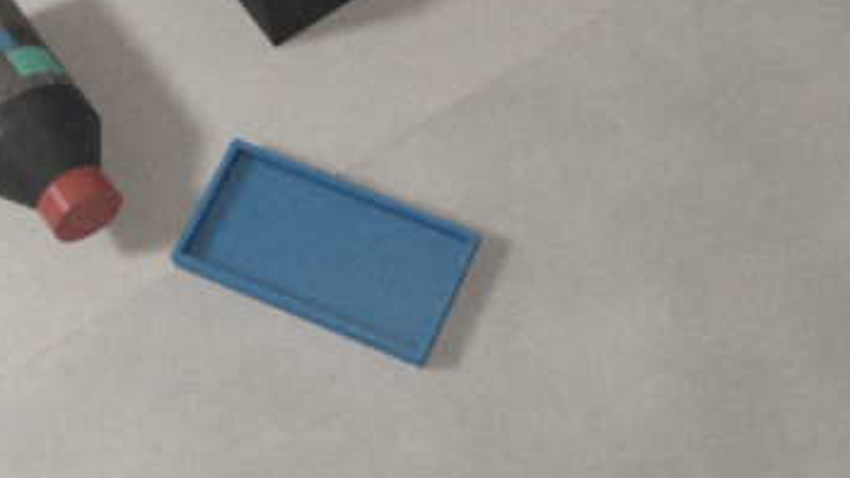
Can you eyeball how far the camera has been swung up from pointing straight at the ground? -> around 22 deg
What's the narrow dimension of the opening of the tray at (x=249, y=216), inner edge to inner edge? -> around 5.1 cm
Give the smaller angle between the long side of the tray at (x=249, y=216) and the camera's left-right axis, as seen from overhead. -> around 24 deg
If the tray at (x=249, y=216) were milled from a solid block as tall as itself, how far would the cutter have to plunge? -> around 0.8 cm
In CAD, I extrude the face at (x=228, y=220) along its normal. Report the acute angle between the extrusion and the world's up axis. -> around 0 deg
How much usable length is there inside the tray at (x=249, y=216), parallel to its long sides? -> around 10.4 cm
